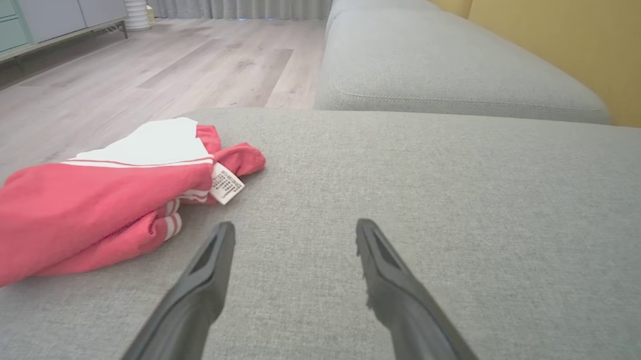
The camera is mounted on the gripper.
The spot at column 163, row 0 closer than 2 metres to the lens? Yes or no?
no
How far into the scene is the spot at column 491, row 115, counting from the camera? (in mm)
about 597 millimetres
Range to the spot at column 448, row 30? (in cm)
about 93.0 centimetres
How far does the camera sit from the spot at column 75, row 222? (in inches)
about 6.9 inches
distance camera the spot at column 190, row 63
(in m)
about 1.929 metres
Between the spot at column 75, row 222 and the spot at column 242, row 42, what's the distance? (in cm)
about 255.1 centimetres
